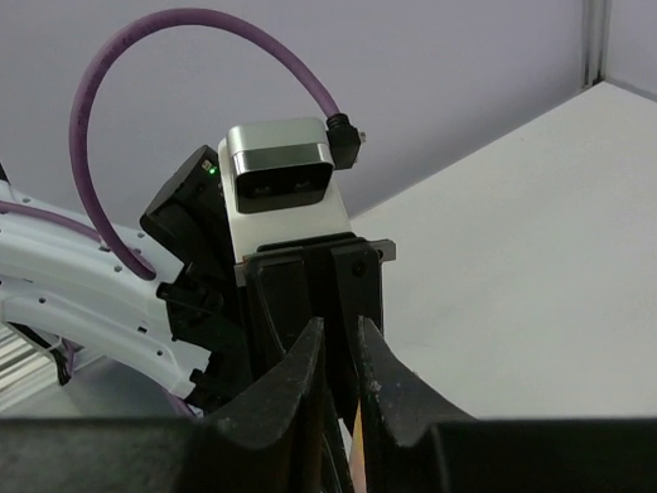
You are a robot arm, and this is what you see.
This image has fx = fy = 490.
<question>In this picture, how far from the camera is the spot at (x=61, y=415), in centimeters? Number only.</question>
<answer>69.6</answer>
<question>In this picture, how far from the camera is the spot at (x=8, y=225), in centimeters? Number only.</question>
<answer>36.8</answer>
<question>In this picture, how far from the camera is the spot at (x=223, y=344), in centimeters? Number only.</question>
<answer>36.6</answer>
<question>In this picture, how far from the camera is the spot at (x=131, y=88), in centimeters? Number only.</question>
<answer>61.4</answer>
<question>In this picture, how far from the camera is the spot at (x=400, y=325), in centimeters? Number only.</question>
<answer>61.6</answer>
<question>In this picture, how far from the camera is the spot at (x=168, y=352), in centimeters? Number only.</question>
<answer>44.7</answer>
